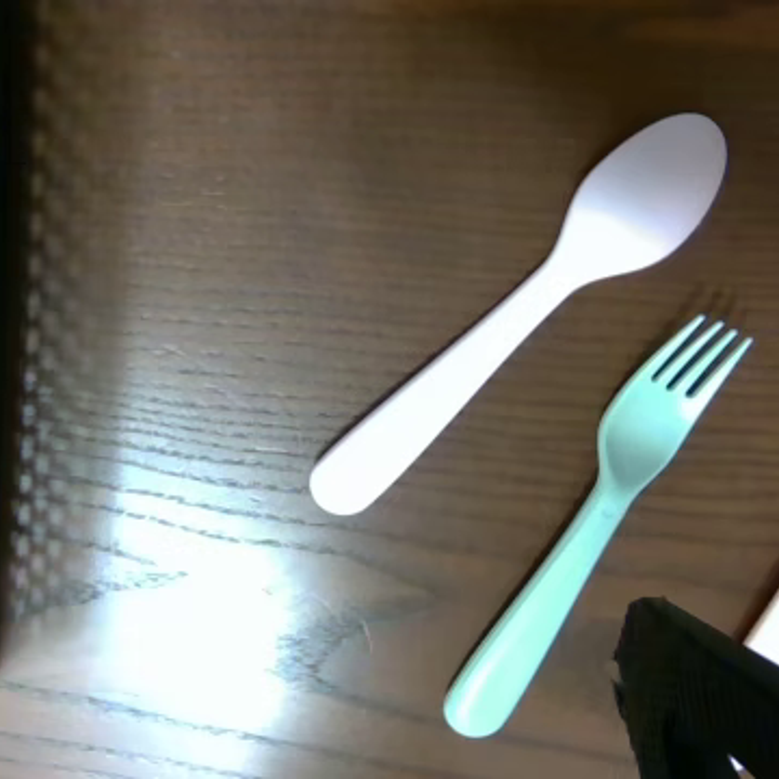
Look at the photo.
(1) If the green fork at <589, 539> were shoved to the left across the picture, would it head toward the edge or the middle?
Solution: the middle
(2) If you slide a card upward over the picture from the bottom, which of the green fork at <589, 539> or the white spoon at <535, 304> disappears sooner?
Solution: the green fork
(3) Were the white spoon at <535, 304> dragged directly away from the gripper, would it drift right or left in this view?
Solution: right
